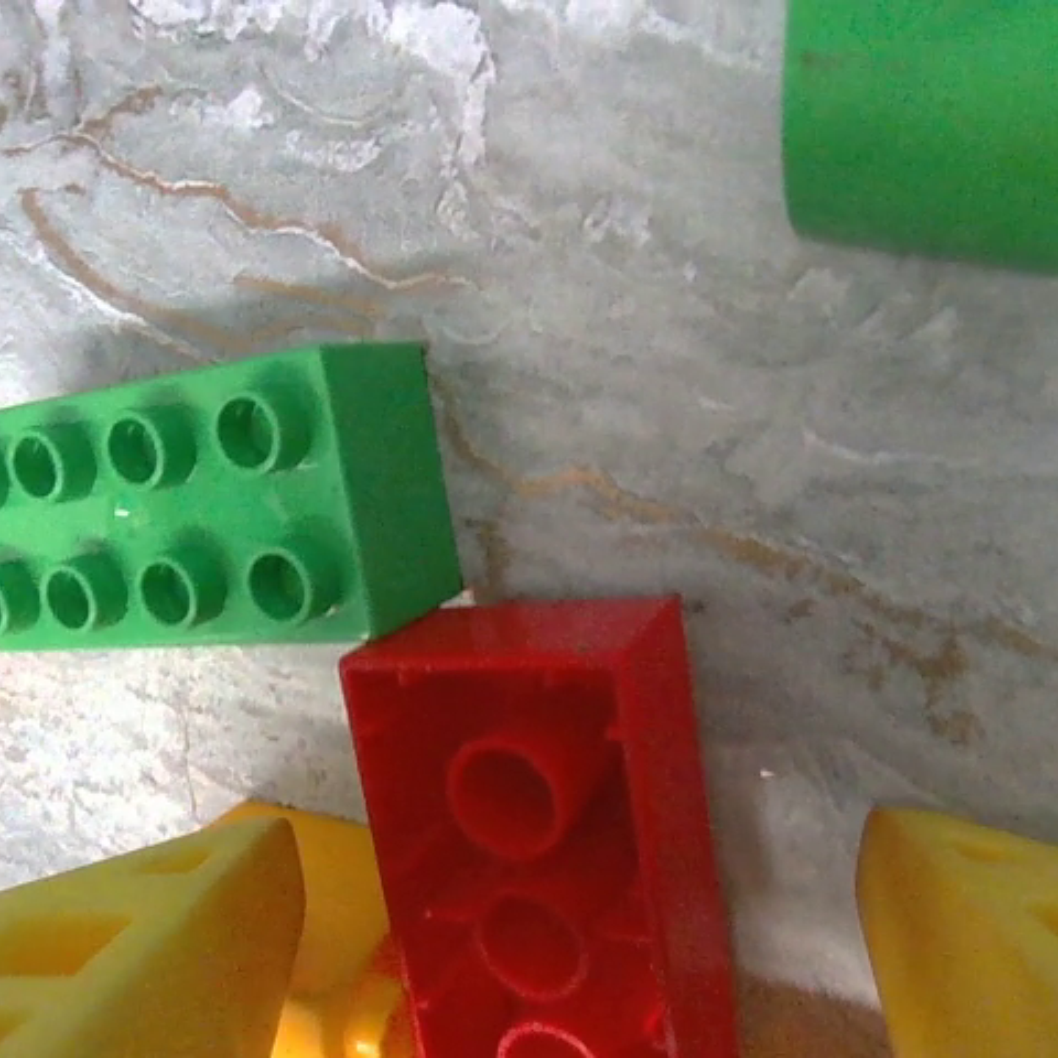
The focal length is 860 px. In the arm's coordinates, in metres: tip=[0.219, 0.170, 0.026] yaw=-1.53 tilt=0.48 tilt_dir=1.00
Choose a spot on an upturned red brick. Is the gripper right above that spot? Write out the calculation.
Upturned red brick: pixel (536, 838)
Where the gripper would land: (581, 855)
Offset right in the picture ≈ -0.001 m
Offset up in the picture ≈ 0.006 m
Picture right, in the arm's axes = (cos(yaw), sin(yaw)) = (cos(-1.53), sin(-1.53)) = (0.041, -0.999)
Picture up, in the arm's axes = (-sin(yaw), cos(yaw)) = (0.999, 0.041)
Move = offset right * picture right + offset up * picture up = -0.001 * (0.041, -0.999) + 0.006 * (0.999, 0.041) = (0.006, 0.001) m
Target = tip + move = (0.219, 0.170) + (0.006, 0.001) = (0.225, 0.171) m
Distance to move = sqrt(0.006^2 + 0.001^2) = 0.006 m
Lined up (within 0.02 m)? 0.006 < 0.02, so yes
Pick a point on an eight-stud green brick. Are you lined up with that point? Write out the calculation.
Eight-stud green brick: pixel (195, 497)
Where the gripper would land: (581, 855)
Offset right in the picture ≈ -0.042 m
Offset up in the picture ≈ 0.039 m
Picture right, in the arm's axes = (cos(yaw), sin(yaw)) = (cos(-1.53), sin(-1.53)) = (0.041, -0.999)
Picture up, in the arm's axes = (-sin(yaw), cos(yaw)) = (0.999, 0.041)
Move = offset right * picture right + offset up * picture up = -0.042 * (0.041, -0.999) + 0.039 * (0.999, 0.041) = (0.037, 0.044) m
Target = tip + move = (0.219, 0.170) + (0.037, 0.044) = (0.256, 0.214) m
Distance to move = sqrt(0.037^2 + 0.044^2) = 0.057 m
Lined up (within 0.02 m)? 0.057 >= 0.02, so no
